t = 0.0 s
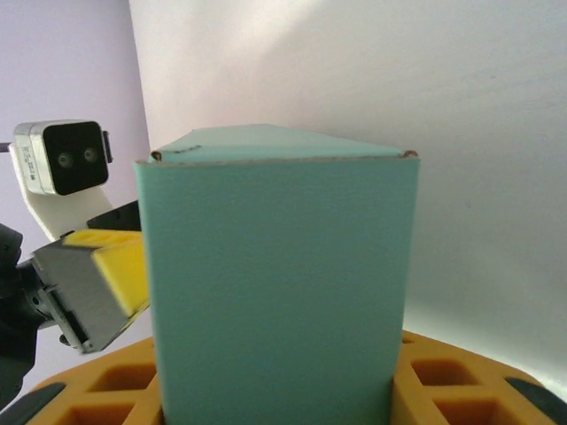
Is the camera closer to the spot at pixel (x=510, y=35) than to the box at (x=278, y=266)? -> nope
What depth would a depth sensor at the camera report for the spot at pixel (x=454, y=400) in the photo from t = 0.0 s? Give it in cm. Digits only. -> 5.9
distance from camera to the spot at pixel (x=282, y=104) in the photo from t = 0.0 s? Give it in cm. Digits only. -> 20.3
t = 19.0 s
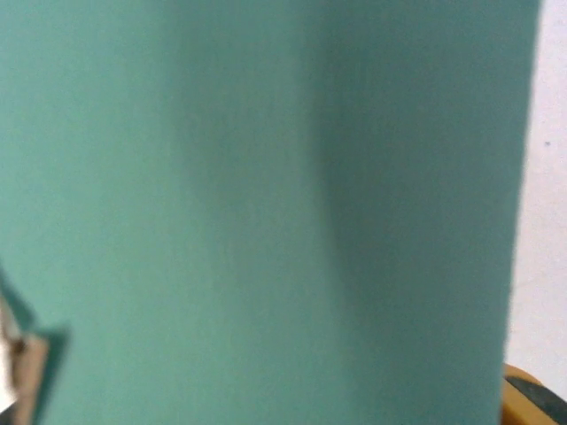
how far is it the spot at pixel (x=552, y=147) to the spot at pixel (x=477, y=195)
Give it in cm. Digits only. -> 3.1
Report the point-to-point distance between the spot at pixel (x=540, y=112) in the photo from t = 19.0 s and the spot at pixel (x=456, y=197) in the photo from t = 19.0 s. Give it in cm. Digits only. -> 4.1
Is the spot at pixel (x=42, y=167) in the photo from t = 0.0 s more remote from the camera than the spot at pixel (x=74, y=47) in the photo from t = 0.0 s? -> nope
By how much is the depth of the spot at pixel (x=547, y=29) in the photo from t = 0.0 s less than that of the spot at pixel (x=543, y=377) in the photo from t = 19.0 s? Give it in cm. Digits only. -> 5.6
